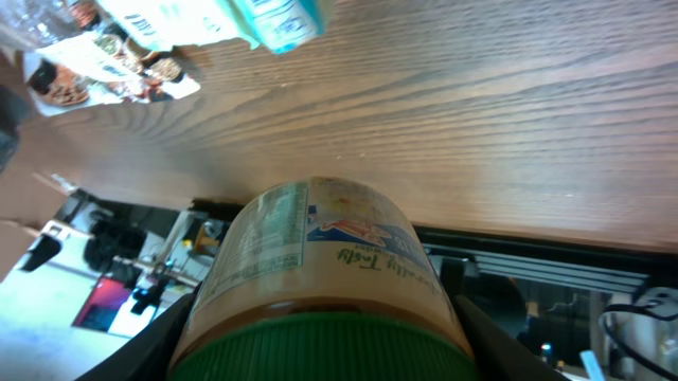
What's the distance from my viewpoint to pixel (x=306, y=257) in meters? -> 0.075 m
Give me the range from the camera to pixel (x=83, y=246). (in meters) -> 3.672 m
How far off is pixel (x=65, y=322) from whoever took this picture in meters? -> 3.699 m
